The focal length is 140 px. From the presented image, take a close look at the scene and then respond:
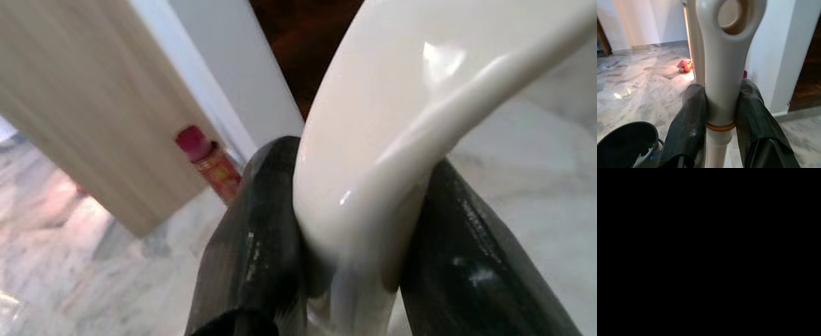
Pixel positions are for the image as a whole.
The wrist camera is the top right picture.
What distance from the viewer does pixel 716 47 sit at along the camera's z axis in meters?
0.063

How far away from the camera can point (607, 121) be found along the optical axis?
45.98 inches

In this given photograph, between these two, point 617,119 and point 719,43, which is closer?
point 719,43

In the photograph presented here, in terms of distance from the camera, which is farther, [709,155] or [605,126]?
[605,126]

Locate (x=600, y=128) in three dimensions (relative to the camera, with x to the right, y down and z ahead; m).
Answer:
(-0.869, 0.355, 1.109)

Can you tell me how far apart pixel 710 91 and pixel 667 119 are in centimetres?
116.9

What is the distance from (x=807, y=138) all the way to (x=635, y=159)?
108.4cm

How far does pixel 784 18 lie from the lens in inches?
28.83

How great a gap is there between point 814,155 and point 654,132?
92.6 centimetres

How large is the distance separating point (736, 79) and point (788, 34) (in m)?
0.800

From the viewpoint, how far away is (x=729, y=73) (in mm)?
70

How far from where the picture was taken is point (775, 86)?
88.0 cm

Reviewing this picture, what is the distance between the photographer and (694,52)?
1.121 m

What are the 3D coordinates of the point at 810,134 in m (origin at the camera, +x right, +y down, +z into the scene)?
(0.661, 0.340, 0.959)

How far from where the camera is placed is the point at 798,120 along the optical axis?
106.4 cm

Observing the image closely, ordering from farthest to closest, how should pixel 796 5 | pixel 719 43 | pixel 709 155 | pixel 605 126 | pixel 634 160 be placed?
pixel 605 126, pixel 634 160, pixel 796 5, pixel 709 155, pixel 719 43

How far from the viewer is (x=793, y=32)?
0.711 metres

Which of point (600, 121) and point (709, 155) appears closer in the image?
point (709, 155)

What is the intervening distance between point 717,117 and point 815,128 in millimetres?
1199

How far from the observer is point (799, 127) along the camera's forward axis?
1.006 metres

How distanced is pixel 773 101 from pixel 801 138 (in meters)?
0.307

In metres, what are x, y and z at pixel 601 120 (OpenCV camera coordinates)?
(-0.924, 0.310, 1.190)

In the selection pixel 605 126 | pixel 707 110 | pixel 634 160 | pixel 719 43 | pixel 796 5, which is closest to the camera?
pixel 719 43
